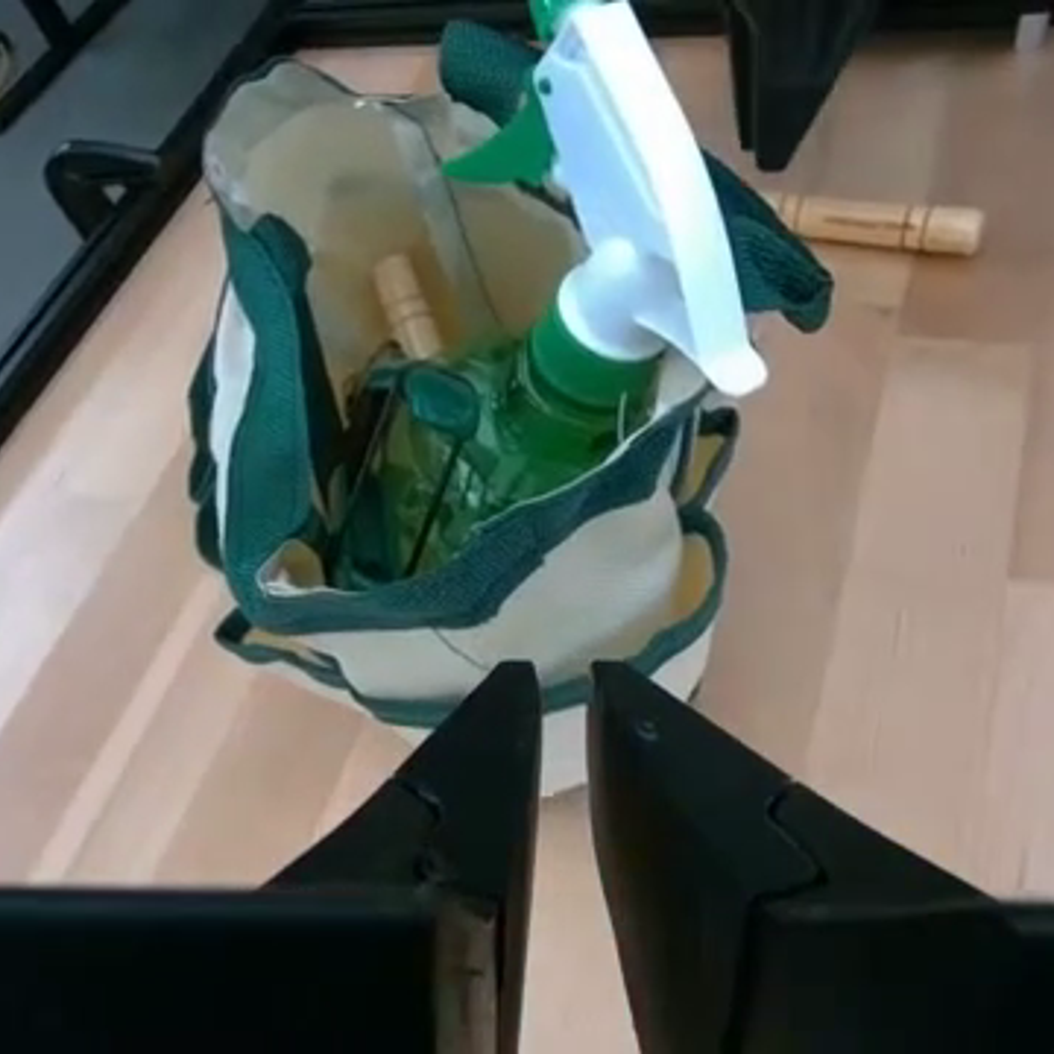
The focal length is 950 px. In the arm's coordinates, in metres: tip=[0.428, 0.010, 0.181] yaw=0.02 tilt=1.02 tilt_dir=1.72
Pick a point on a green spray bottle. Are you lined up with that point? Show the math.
Green spray bottle: at (613, 279)
Spot straight below the gripper: (656, 1020)
Error right in the image ≈ 0.014 m (measured parallel to the ground, though from here the point appears left of the landing spot)
Error up in the image ≈ 0.110 m
Image right, in the arm's axes = (cos(yaw), sin(yaw)) = (cos(0.02), sin(0.02)) = (1.000, 0.020)
Image up, in the arm's axes = (-sin(yaw), cos(yaw)) = (-0.020, 1.000)
Move = error right · image right + error up · image up = 0.014 · (1.000, 0.020) + 0.110 · (-0.020, 1.000) = (0.012, 0.110) m
New position = tip + move = (0.428, 0.010) + (0.012, 0.110) = (0.440, 0.120) m
Distance to move = √(0.012² + 0.110²) = 0.111 m
Lined up (within 0.02 m)? 0.111 ≥ 0.02, so no
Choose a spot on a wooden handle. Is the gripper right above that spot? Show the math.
Wooden handle: at (408, 300)
Spot straight below the gripper: (656, 1020)
Error right in the image ≈ -0.058 m
Error up in the image ≈ 0.224 m
Image right, in the arm's axes = (cos(yaw), sin(yaw)) = (cos(0.02), sin(0.02)) = (1.000, 0.020)
Image up, in the arm's axes = (-sin(yaw), cos(yaw)) = (-0.020, 1.000)
Move = error right · image right + error up · image up = -0.058 · (1.000, 0.020) + 0.224 · (-0.020, 1.000) = (-0.062, 0.223) m
New position = tip + move = (0.428, 0.010) + (-0.062, 0.223) = (0.366, 0.233) m
Distance to move = √((-0.062)² + 0.223²) = 0.231 m
Lined up (within 0.02 m)? 0.231 ≥ 0.02, so no
